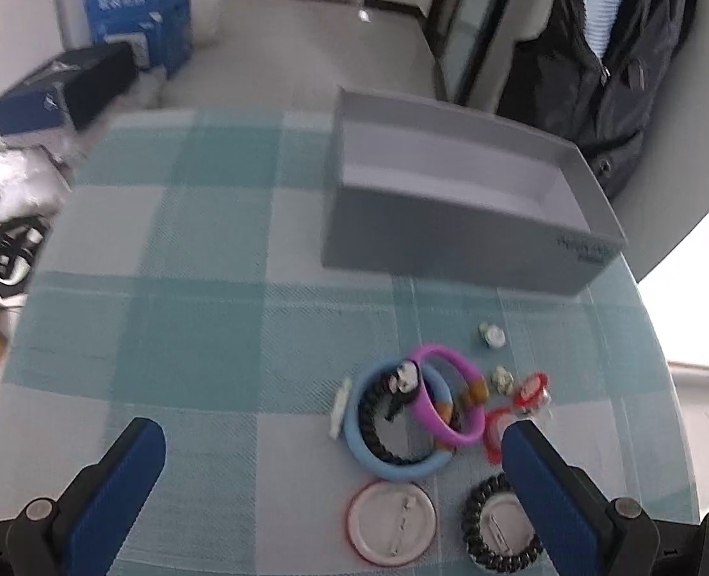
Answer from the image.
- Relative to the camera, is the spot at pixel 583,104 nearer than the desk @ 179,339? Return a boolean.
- False
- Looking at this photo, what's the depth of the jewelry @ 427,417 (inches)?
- Around 6.2 inches.
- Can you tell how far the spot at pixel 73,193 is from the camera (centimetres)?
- Around 21.9 centimetres.
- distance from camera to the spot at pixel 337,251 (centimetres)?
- Around 21.2 centimetres.
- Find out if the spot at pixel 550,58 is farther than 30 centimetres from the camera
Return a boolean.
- True
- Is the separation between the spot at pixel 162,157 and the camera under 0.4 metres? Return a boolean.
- True
